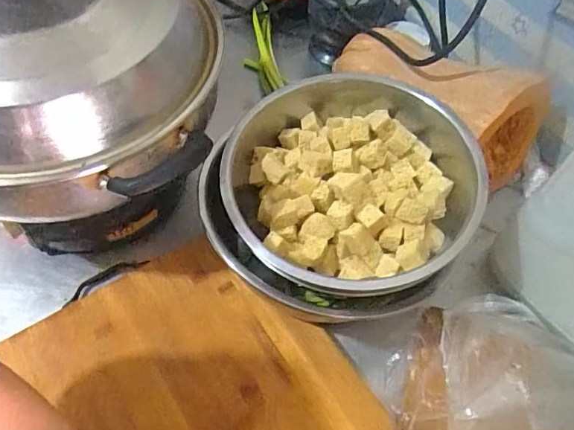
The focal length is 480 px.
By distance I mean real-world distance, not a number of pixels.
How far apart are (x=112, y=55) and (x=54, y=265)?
1.020 ft

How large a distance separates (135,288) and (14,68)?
0.28m

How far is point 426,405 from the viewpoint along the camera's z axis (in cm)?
49.6

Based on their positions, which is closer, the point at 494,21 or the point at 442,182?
the point at 442,182

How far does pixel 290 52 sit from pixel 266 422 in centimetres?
66.3

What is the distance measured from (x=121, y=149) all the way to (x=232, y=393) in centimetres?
27.8

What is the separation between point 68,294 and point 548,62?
65.5cm

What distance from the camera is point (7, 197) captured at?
0.41 m

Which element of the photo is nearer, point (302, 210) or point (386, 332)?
point (302, 210)

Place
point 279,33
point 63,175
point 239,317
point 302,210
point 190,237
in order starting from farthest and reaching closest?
point 279,33
point 190,237
point 239,317
point 302,210
point 63,175

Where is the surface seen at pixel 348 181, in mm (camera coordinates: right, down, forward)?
(65, -35, 513)

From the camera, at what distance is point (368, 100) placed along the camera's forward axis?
603 mm

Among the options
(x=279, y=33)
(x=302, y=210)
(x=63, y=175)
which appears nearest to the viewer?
(x=63, y=175)

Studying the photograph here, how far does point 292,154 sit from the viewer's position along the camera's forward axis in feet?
1.81

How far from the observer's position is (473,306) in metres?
0.53

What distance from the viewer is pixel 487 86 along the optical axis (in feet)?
1.87

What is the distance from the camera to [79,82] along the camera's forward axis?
39.7 centimetres

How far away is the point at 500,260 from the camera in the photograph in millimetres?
604

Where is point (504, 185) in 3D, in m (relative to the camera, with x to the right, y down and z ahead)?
(0.309, -0.042, 0.698)

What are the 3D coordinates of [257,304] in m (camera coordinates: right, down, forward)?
(-0.036, 0.106, 0.571)

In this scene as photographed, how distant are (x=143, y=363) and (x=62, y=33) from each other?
340mm

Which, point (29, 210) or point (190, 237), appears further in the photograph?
point (190, 237)

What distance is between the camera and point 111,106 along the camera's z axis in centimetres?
41.4
